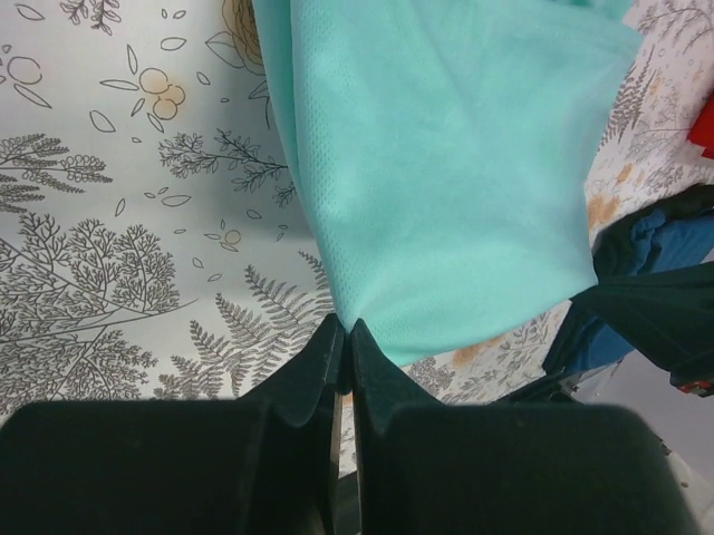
[request] If I'm looking through this camera, how far away is the spot at (625, 127) in millimeters? Roughly is fine. Answer in a sentence.
[reply] The range from the camera to the spot at (625, 127) is 374 millimetres.
[request] camera-to-spot at (690, 219) minus camera-to-spot at (629, 156) in millimeters? Roughly is fine. Answer in a sentence.
[reply] Along the optical axis, the spot at (690, 219) is offset behind the spot at (629, 156) by 123 millimetres.
[request] Find the distance between the spot at (555, 341) and the camera. (in millimeters) Roughly is fine. Answer in a sentence.
[reply] The photo places the spot at (555, 341) at a depth of 539 millimetres.
[request] The spot at (275, 343) — depth in millimeters? Roughly is fine. Answer in a sentence.
[reply] From the viewpoint of this photo, the spot at (275, 343) is 251 millimetres away.
[request] Estimate depth: the spot at (364, 31). (in millimeters) Roughly is fine. Tell me briefly.
[reply] The depth of the spot at (364, 31) is 161 millimetres.
[request] Range to the spot at (341, 368) in millimeters? Roughly is fine. Use a full sentence.
[reply] The camera's distance to the spot at (341, 368) comes out to 95 millimetres.
[request] Determine the distance from the spot at (341, 368) to the spot at (555, 341). (in millimeters) Roughly is fine. Answer in a sentence.
[reply] As the crow flies, the spot at (341, 368) to the spot at (555, 341) is 517 millimetres.
